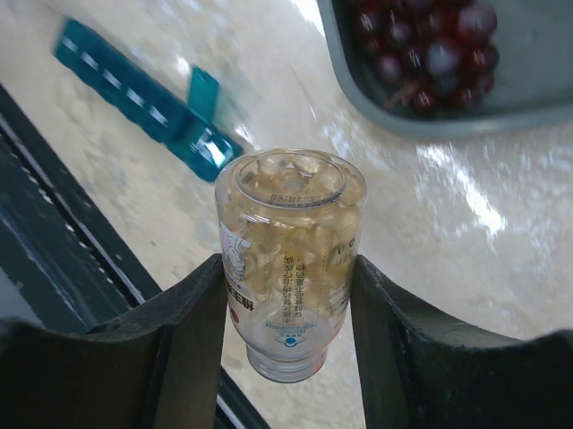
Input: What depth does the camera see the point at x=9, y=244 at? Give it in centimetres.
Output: 39.3
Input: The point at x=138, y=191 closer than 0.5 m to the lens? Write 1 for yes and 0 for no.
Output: 1
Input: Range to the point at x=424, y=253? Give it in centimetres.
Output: 27.7
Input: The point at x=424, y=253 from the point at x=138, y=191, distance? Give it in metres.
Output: 0.270
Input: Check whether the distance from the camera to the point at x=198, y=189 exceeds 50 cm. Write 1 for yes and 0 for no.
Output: 0
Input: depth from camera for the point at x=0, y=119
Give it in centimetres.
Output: 38.0
